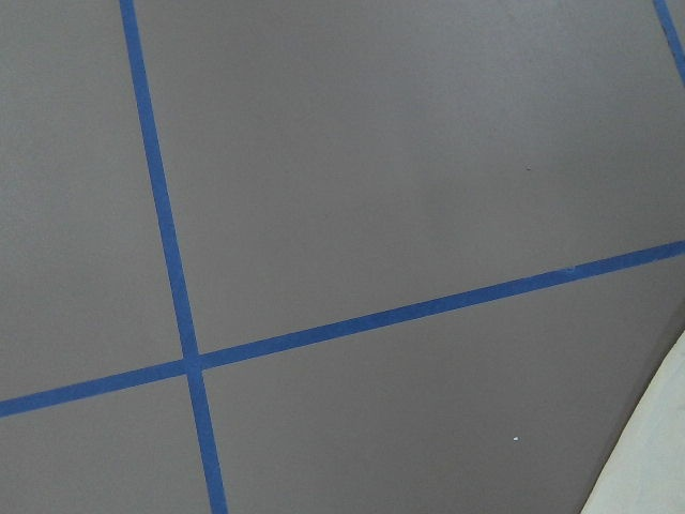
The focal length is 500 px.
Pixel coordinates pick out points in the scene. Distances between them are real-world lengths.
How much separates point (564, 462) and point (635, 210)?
184 mm

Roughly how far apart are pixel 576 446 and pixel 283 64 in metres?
0.333

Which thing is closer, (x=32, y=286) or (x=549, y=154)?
(x=32, y=286)

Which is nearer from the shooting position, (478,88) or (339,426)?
(339,426)

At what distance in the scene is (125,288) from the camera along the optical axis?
332mm

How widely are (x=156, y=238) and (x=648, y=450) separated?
35.7 centimetres

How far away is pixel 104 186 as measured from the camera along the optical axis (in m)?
0.342

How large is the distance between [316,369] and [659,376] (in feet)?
0.757

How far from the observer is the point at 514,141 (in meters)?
0.362

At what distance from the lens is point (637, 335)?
0.344 meters

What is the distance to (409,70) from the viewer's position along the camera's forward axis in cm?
36.7

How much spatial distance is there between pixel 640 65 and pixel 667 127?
5.2cm

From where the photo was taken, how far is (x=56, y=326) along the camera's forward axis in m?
0.326

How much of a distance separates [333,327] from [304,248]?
0.057 metres

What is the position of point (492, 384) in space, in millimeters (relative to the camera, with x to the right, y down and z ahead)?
(101, 84, 335)

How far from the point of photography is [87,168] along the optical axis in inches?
13.52

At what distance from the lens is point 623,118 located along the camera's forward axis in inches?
14.54

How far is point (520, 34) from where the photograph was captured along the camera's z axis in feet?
1.233

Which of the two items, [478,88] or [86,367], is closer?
[86,367]

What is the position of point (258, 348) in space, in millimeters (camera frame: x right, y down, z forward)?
(-56, 59, 330)

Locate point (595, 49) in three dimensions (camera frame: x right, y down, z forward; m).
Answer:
(0.192, -0.160, 0.377)
